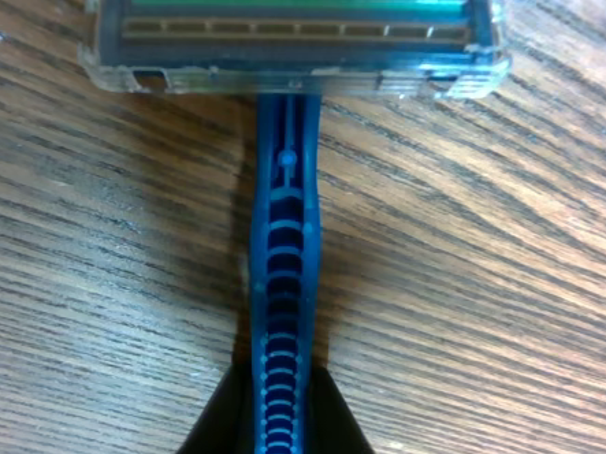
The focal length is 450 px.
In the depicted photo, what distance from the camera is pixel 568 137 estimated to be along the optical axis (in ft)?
0.23

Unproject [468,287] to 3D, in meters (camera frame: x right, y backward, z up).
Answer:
(0.030, -0.084, -0.011)

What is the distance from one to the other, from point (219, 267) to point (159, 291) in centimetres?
1.3

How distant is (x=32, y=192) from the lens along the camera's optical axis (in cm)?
6.9

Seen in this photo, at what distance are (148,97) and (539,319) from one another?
0.269 feet

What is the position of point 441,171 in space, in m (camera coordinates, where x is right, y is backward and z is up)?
(0.022, -0.072, 0.009)

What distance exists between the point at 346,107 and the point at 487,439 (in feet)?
0.29

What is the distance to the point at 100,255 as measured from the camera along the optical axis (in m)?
0.08

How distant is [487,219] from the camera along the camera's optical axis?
0.08m

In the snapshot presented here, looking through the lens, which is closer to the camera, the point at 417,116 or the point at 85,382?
the point at 417,116

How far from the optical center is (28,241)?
7.4 cm

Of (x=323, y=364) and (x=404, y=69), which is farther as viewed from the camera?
(x=323, y=364)

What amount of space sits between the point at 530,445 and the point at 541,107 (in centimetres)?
8.5

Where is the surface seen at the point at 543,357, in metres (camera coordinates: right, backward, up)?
(0.050, -0.095, -0.027)

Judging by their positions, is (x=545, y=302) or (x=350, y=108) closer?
(x=350, y=108)

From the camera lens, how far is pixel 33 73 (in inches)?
2.37

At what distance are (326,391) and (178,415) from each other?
4.1cm

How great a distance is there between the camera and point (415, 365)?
3.70 inches

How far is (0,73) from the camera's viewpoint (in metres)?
0.06

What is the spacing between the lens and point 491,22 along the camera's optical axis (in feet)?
0.18

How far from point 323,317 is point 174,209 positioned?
3.5 cm
